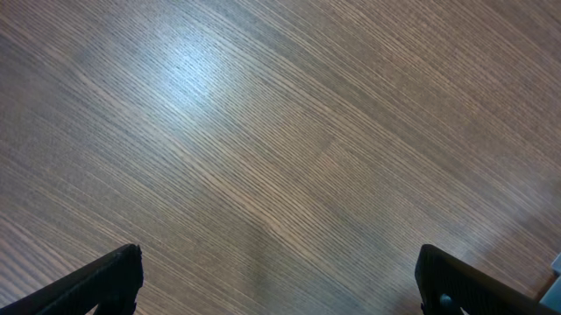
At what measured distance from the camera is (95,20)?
0.759 feet

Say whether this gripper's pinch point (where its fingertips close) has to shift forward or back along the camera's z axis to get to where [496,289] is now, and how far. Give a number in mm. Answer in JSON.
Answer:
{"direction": "back", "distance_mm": 31}

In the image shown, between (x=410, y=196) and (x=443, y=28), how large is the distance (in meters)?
0.151

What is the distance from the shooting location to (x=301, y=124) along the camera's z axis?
0.245 m

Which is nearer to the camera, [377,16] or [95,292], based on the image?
[95,292]

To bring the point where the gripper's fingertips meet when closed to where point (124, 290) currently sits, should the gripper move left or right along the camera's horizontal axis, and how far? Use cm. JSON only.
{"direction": "left", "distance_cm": 4.6}

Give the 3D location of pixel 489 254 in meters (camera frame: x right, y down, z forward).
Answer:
(0.193, 0.089, 0.261)

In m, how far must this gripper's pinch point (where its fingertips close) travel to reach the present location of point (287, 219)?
0.154

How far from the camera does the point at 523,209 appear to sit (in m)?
0.260

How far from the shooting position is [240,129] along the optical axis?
0.242 m

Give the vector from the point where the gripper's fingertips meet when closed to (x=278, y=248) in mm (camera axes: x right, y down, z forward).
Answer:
(-2, 45, 154)

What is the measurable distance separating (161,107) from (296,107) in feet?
0.372

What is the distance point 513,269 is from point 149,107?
0.359 metres

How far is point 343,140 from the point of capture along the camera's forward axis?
0.247m

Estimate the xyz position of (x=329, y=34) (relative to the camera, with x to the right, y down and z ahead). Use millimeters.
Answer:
(41, -106, 243)

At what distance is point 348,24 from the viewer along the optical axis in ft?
0.798

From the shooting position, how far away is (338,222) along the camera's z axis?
251 mm

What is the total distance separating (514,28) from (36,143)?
1.392 ft

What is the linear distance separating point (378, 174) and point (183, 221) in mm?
174

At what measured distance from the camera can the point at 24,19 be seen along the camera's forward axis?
0.749ft

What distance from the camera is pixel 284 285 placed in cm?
25.1

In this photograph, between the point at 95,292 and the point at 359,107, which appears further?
the point at 359,107

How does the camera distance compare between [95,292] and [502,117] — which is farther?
[502,117]

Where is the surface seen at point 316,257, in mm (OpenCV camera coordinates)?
(31, 88, 251)

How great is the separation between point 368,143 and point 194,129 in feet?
0.493
